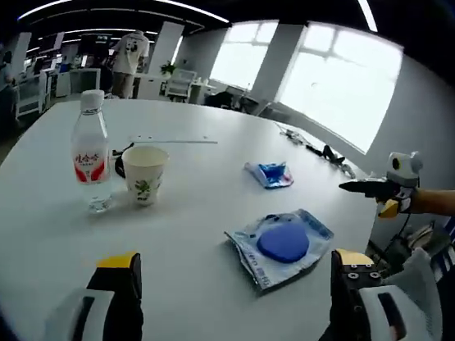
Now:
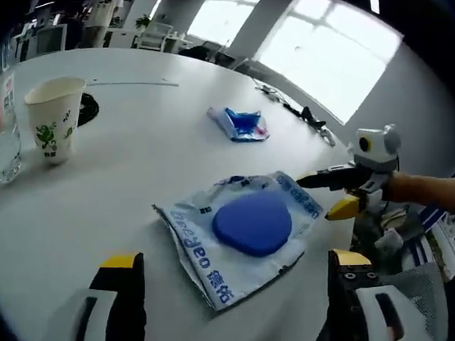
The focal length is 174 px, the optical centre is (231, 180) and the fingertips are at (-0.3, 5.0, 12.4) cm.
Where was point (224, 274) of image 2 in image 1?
[265, 270]
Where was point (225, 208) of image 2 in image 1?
[265, 235]
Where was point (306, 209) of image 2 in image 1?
[320, 234]
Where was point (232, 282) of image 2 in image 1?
[270, 275]
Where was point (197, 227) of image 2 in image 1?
[249, 245]
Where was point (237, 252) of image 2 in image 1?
[272, 259]
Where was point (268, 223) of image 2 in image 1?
[292, 243]
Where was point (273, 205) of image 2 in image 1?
[296, 232]
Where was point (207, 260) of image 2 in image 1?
[255, 262]
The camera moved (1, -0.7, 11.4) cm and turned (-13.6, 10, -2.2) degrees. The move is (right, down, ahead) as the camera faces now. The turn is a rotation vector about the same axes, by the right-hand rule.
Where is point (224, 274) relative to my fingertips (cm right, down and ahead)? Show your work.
In image 1: (265, 270)
Lens distortion: too large to triangulate
Estimated depth ≈ 13.2 cm
Right of the camera ≈ -0.6 cm
Down from the camera ≈ 7.9 cm
Offset = (right, down, depth) - fingertips = (-0.6, 7.9, 13.2) - (-0.3, 5.0, 12.4) = (-0.3, 2.9, 0.8) cm
Between the fingers? no
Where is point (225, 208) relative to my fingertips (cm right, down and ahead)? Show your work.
In image 1: (265, 235)
Lens distortion: too large to triangulate
Estimated depth ≈ 18.6 cm
Right of the camera = (x - centre x) * depth / focal length = (225 - 231) * 18.6 / 174 = -0.6 cm
Down from the camera = (y - centre y) * depth / focal length = (208 - 180) * 18.6 / 174 = 3.0 cm
Offset = (right, down, depth) - fingertips = (-0.6, 3.0, 18.6) - (-0.3, 5.0, 12.4) = (-0.3, -2.0, 6.2) cm
Between the fingers? no
